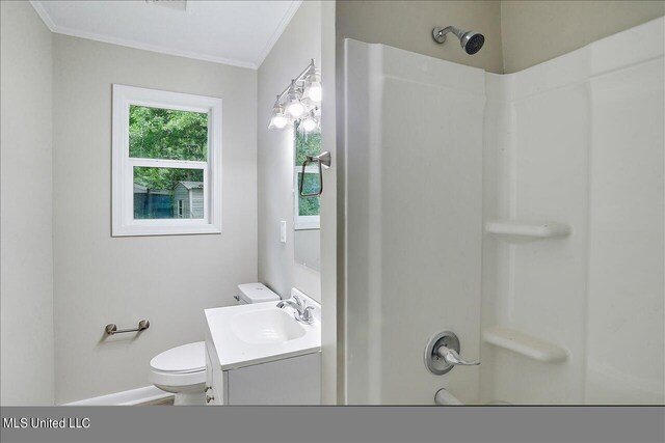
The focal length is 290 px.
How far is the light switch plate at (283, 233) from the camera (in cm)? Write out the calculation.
Opposite edges: (283, 220), (283, 243)
Real span ≈ 12.2 cm
Span in the image = 243 - 220 = 23 px
Depth = focal length · real span / span in the image = 290 · 12.2 / 23 = 153.8 cm
